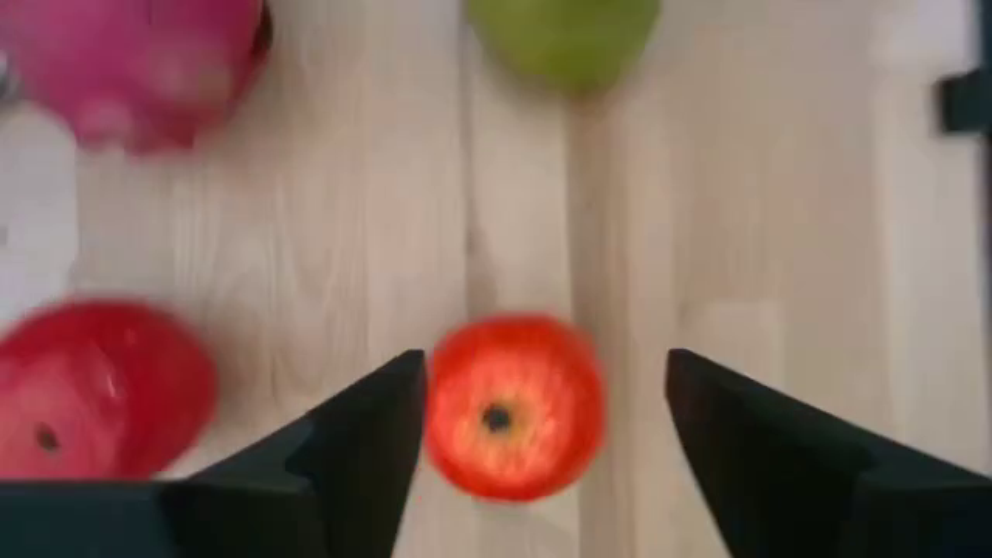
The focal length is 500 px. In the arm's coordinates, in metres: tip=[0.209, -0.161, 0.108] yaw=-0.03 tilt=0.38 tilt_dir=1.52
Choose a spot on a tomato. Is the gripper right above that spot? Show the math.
Tomato: pixel (515, 392)
Spot straight below the gripper: (529, 345)
Gap right in the image ≈ -0.005 m
Gap up in the image ≈ -0.016 m
Image right, in the arm's axes = (cos(yaw), sin(yaw)) = (cos(-0.03), sin(-0.03)) = (1.000, -0.030)
Image up, in the arm's axes = (-sin(yaw), cos(yaw)) = (0.030, 1.000)
Move = gap right × image right + gap up × image up = -0.005 × (1.000, -0.030) + (-0.016) × (0.030, 1.000) = (-0.005, -0.016) m
Target = tip + move = (0.209, -0.161) + (-0.005, -0.016) = (0.204, -0.177) m
Length of the move = √((-0.005)² + (-0.016)²) = 0.017 m
Lined up (within 0.02 m)? 0.017 < 0.02, so yes
